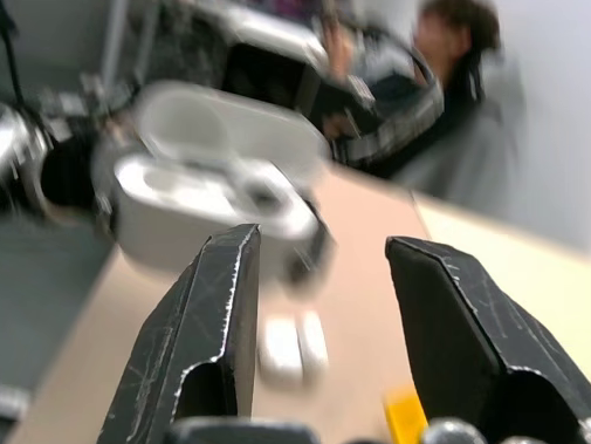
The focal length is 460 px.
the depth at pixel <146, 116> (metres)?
0.170 m.

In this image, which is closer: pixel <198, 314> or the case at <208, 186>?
Pixel <198, 314>.

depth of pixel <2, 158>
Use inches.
11.5 in.

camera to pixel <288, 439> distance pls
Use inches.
1.8 in.

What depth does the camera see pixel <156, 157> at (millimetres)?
166 mm.

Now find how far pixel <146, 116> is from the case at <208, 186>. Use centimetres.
3.8 cm.

